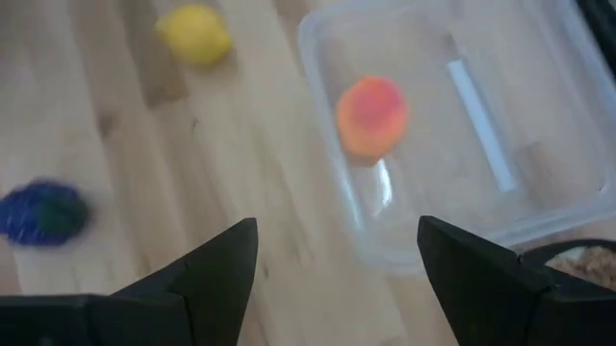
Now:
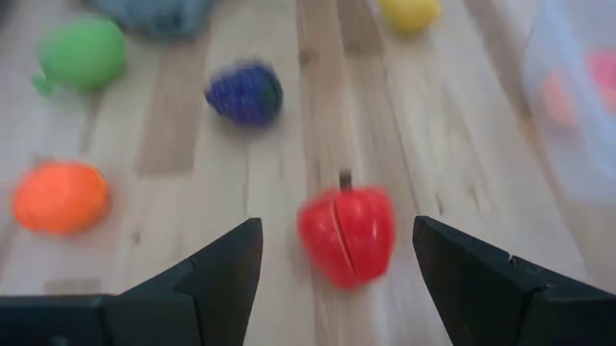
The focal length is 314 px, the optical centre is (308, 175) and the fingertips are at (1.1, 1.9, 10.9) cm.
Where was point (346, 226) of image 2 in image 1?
out of view
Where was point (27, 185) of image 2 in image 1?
out of view
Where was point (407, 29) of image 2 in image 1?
[202, 63]
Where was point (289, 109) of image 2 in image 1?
[101, 196]
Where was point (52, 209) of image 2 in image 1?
out of view
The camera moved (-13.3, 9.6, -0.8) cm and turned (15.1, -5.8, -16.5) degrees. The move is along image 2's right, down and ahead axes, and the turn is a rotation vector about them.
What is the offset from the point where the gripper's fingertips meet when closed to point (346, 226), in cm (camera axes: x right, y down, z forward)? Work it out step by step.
Match in image 1: out of view, so can't triangulate
Estimated depth ~ 16.5 cm
Right of the camera = (x - centre x) * depth / focal length = (346 - 308) * 16.5 / 314 = 2.0 cm
Down from the camera = (y - centre y) * depth / focal length = (226 - 175) * 16.5 / 314 = 2.7 cm
Offset = (right, down, depth) - fingertips = (2.0, 2.7, 16.5) - (1.1, 1.9, 10.9) = (0.9, 0.8, 5.6) cm
Is that point where the fingertips would close? no
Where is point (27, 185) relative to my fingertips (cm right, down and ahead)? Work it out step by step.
Match in image 1: out of view, so can't triangulate
Estimated depth ~ 20.0 cm
Right of the camera ~ -18.2 cm
Down from the camera ~ 0.6 cm
Offset = (right, down, depth) - fingertips = (-18.2, 0.6, 20.0) - (1.1, 1.9, 10.9) = (-19.3, -1.3, 9.1) cm
Is that point where the fingertips would close? no
